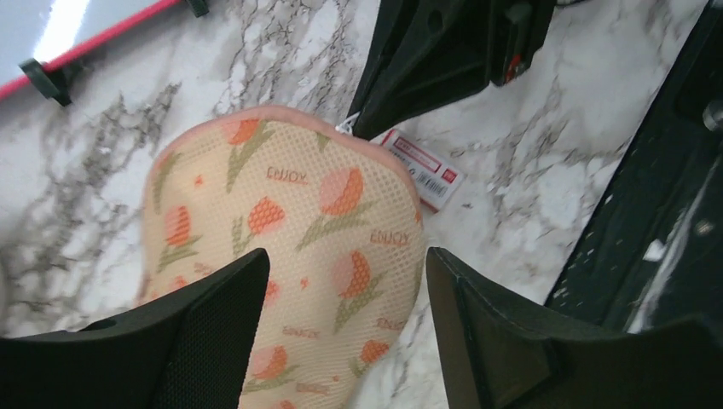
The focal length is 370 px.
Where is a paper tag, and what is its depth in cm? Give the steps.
Pixel: (437, 178)
Edge pixels: (382, 142), (451, 194)
Apparent size = sqrt((451 - 382)^2 + (194 - 142)^2) = 86 px
Physical size: about 7.1 cm
Depth = focal length * physical size / apparent size = 370 * 7.1 / 86 = 30.5 cm
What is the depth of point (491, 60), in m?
0.182
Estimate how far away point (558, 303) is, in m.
0.297
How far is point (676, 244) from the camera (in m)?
0.297
